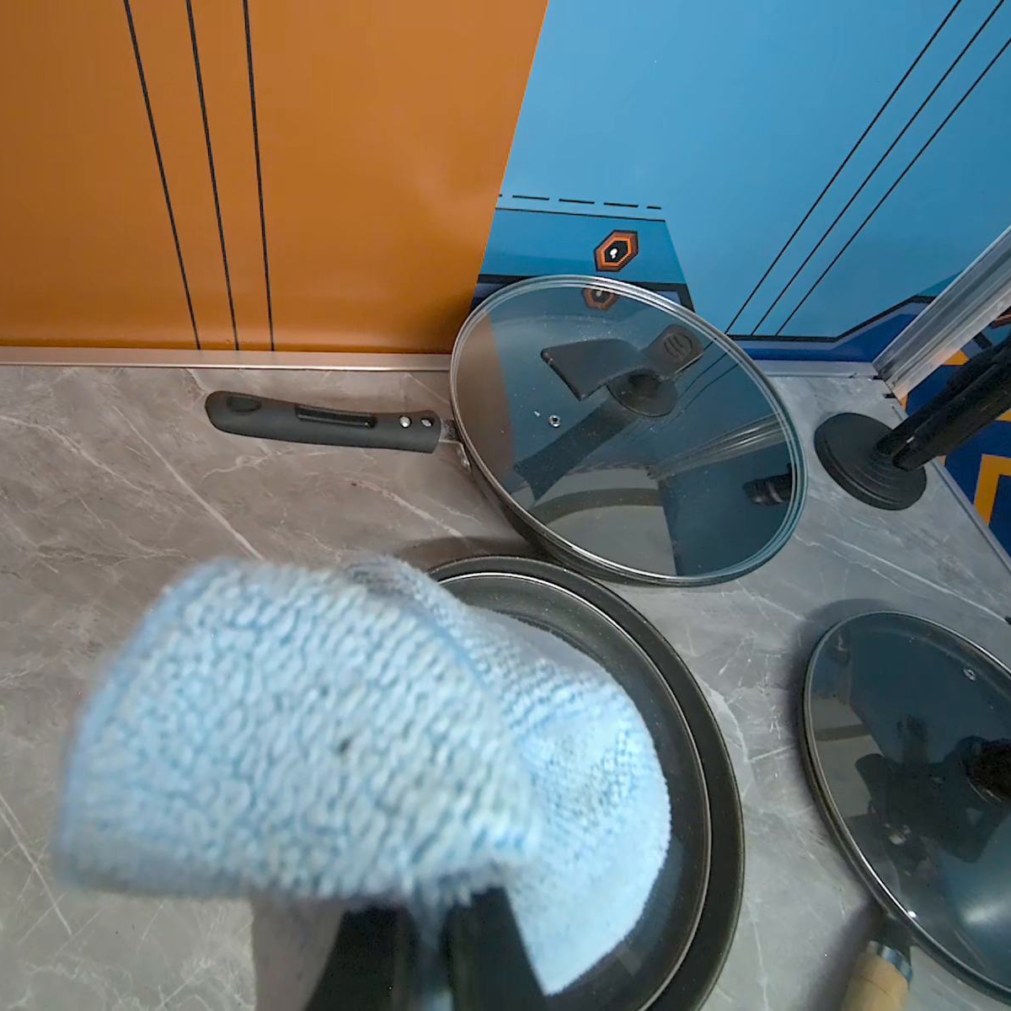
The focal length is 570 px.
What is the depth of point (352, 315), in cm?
57.3
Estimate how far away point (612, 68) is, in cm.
42.8
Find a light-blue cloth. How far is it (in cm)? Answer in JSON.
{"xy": [338, 735], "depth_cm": 7.1}
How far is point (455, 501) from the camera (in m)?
0.508
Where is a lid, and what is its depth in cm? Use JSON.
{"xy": [624, 423], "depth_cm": 46.7}
